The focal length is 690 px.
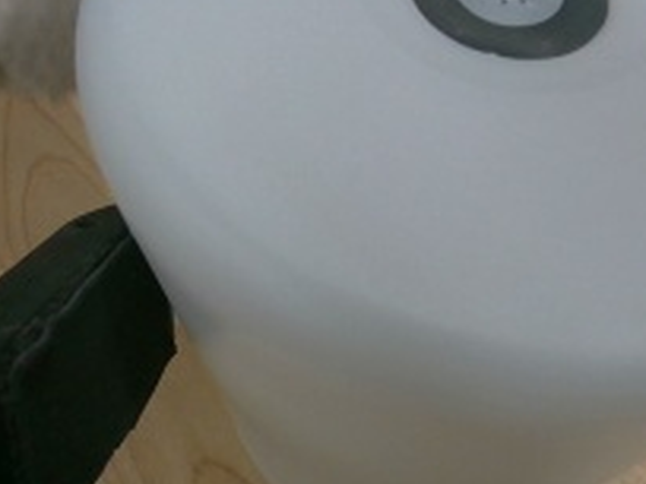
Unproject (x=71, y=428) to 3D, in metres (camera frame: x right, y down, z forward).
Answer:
(-0.025, 0.019, 0.075)

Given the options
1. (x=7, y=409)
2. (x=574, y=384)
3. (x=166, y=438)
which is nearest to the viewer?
(x=574, y=384)

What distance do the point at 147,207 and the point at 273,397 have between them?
22 millimetres

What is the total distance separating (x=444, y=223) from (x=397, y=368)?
0.034ft

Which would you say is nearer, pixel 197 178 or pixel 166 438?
pixel 197 178

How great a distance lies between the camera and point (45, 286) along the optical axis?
74 mm

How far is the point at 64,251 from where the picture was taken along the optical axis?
80mm

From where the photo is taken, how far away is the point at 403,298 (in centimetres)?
4.5

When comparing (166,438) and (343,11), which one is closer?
(343,11)

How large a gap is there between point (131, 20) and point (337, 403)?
3.5 cm

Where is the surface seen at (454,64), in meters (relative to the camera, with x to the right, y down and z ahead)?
(0.010, -0.014, 0.052)

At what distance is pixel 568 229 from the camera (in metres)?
0.046

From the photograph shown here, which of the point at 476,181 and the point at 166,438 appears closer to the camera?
the point at 476,181

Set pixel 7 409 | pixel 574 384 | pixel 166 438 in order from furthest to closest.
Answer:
pixel 166 438
pixel 7 409
pixel 574 384

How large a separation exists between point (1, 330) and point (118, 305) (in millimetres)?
15

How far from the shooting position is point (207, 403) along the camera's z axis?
0.167 meters

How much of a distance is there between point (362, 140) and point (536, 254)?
15mm

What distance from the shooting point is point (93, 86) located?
5.7 cm

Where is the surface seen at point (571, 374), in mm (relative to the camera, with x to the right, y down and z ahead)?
(16, 9, 43)

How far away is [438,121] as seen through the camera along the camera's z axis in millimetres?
50

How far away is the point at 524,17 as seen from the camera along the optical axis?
5.4 cm

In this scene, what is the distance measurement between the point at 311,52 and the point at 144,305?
44 mm

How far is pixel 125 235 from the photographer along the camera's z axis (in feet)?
0.269
